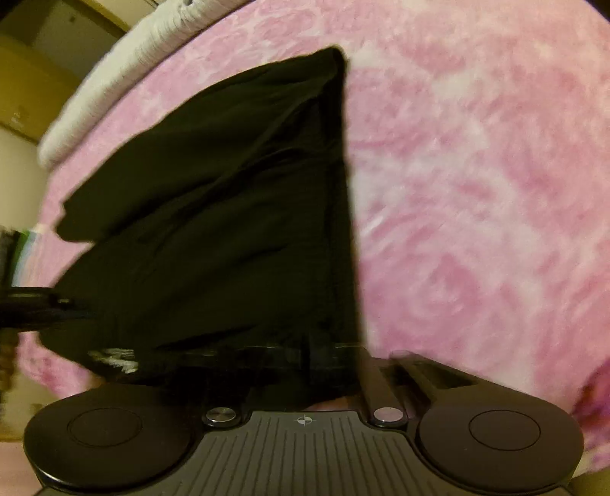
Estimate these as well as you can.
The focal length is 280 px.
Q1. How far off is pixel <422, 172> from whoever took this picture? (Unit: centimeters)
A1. 17.4 centimetres.

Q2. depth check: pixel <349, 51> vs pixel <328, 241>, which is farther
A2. Pixel <349, 51>.

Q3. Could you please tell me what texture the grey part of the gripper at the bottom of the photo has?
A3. It has a ribbed texture with parallel ridges.

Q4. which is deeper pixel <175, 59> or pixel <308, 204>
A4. Pixel <175, 59>.

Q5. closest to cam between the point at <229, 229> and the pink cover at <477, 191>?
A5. The pink cover.

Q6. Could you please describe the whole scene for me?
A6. A dark piece of folded fabric, possibly a garment, lies on a pink and white floral cover. A rolled or raised white edge runs along the upper left, with a yellowish area beyond it. Dark gripper parts with a ribbed grey section are visible at the bottom.

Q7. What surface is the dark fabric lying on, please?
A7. A pink and white fabric cover

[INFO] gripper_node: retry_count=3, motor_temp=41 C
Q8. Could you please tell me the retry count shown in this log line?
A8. The retry count is 3.

